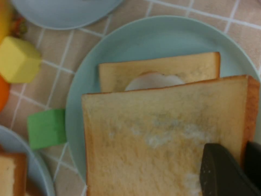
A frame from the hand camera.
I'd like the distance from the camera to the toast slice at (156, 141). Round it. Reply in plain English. About 13 centimetres.
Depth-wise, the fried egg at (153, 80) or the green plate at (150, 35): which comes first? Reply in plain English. The fried egg is nearer the lens.
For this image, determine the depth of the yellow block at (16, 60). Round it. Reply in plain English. 28 centimetres from the camera.
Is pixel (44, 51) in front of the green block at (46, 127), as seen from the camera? no
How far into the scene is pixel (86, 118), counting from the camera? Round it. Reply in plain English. Maybe 15 centimetres.
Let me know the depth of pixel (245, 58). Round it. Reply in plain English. Around 20 centimetres.
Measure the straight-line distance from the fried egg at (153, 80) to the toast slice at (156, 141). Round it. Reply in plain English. Looks like 8 centimetres.
